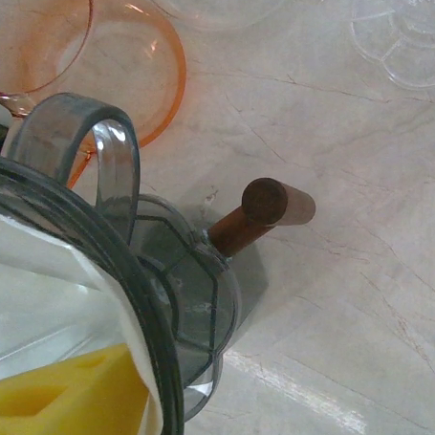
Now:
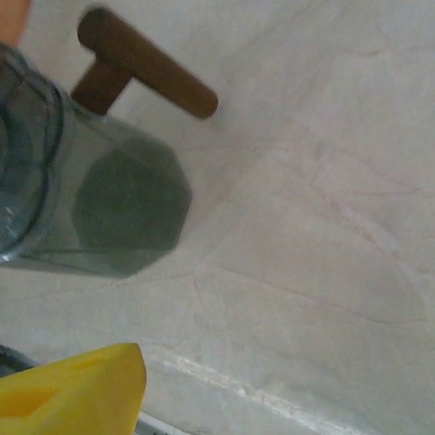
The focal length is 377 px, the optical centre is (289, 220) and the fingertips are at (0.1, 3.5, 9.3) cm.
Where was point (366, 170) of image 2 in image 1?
out of view
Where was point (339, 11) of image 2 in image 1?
out of view
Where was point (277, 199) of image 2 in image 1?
[350, 307]
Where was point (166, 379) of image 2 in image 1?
out of view
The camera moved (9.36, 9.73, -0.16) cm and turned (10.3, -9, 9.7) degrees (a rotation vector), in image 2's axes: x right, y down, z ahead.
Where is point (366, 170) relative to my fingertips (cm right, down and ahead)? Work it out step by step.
In image 1: out of view, so can't triangulate
Depth by eye: about 20.6 cm
Right of the camera = (x - centre x) * depth / focal length = (366 - 289) * 20.6 / 377 = 4.2 cm
Down from the camera = (y - centre y) * depth / focal length = (170 - 220) * 20.6 / 377 = -2.7 cm
From the fingertips = (right, down, depth) - fingertips = (4.2, -2.7, 20.6) - (0.1, 3.5, 9.3) = (4.1, -6.2, 11.3) cm
Between the fingers? no
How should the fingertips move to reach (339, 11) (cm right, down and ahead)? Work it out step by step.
In image 1: out of view, so can't triangulate
Depth by eye: about 22.6 cm
Right of the camera = (x - centre x) * depth / focal length = (339 - 289) * 22.6 / 377 = 3.0 cm
Down from the camera = (y - centre y) * depth / focal length = (11 - 220) * 22.6 / 377 = -12.5 cm
From the fingertips = (right, down, depth) - fingertips = (3.0, -12.5, 22.6) - (0.1, 3.5, 9.3) = (2.9, -16.0, 13.3) cm
Between the fingers? no
